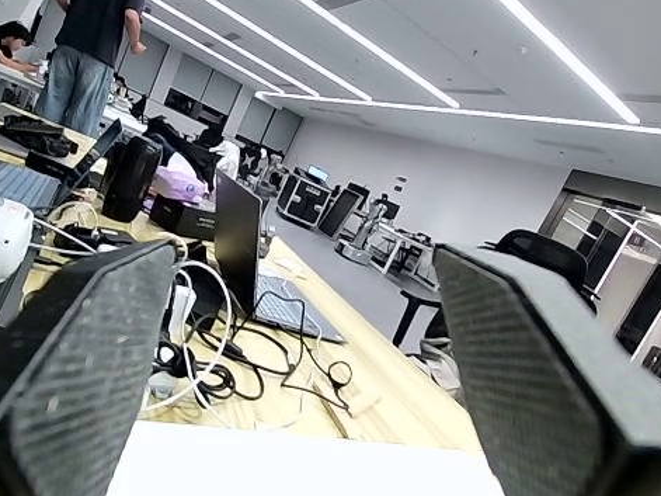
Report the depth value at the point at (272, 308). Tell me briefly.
I'd say 89.4 centimetres.
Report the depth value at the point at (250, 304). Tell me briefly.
I'd say 79.3 centimetres.
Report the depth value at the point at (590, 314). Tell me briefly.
I'd say 6.8 centimetres.
